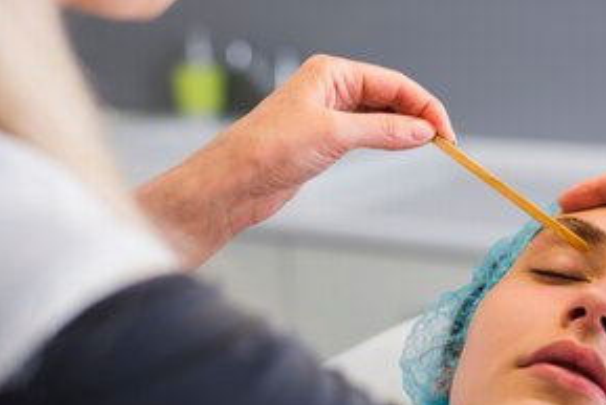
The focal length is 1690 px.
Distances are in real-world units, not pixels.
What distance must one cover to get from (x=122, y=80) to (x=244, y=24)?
36 cm

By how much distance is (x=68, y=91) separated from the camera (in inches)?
32.8

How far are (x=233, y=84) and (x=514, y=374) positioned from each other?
1.88m

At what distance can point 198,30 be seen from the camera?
330 centimetres

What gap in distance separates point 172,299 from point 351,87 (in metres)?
0.65

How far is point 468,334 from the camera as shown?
155cm

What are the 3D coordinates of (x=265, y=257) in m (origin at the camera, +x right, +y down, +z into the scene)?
(-0.06, 0.09, 2.76)

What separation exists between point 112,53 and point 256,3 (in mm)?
402

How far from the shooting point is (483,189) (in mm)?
2842

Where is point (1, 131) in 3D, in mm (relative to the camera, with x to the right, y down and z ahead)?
(-142, -34, 795)

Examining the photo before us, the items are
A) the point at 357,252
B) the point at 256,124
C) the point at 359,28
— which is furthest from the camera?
the point at 359,28

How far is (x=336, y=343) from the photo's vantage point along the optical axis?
269 cm

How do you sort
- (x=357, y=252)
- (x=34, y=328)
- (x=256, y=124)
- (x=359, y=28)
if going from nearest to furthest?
1. (x=34, y=328)
2. (x=256, y=124)
3. (x=357, y=252)
4. (x=359, y=28)

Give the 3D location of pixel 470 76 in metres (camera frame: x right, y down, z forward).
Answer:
(0.30, -0.22, 3.00)

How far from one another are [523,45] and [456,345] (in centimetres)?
137

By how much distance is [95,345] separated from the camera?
0.75 m

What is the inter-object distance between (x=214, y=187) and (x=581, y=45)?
1.65 meters

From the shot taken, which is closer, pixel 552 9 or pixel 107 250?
pixel 107 250

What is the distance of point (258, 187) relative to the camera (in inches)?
52.9

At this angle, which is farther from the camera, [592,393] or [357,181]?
[357,181]

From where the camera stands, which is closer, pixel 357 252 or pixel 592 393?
pixel 592 393

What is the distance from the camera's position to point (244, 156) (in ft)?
4.38

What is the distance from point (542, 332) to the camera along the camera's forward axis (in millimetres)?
1464
